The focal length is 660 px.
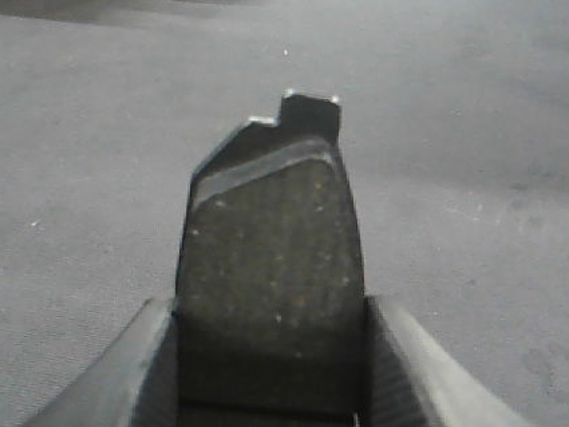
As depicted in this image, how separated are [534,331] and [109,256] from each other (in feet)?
1.07

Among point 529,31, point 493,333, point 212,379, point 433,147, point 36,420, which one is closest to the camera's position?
point 36,420

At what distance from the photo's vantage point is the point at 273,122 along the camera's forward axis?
0.437ft

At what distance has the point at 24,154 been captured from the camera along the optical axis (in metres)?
0.65

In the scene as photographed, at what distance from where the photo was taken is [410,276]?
52.5cm

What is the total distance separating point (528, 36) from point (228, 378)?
886 mm

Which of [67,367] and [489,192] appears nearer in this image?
[67,367]

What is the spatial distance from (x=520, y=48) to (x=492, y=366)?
1.785 feet

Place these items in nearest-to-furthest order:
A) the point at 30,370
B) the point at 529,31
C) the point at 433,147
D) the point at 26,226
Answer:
the point at 30,370 < the point at 26,226 < the point at 433,147 < the point at 529,31

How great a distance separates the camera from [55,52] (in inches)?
32.74

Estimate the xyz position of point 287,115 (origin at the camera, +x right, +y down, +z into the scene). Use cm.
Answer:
(0.1, -2.0, 13.3)

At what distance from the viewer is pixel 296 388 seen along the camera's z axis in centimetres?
12.3

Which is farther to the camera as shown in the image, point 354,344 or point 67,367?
point 67,367

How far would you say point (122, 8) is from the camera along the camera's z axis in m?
0.94

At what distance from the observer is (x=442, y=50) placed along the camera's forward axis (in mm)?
859

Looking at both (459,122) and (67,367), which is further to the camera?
(459,122)

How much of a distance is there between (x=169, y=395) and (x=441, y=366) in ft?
0.15

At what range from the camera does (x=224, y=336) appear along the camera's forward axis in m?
0.12

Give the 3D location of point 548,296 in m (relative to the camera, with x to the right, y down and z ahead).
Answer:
(0.199, 0.063, 0.511)

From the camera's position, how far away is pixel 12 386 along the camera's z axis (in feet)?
1.43

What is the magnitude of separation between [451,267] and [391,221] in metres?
0.07

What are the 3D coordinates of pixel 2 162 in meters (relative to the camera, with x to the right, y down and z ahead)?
(-0.273, -0.049, 0.634)
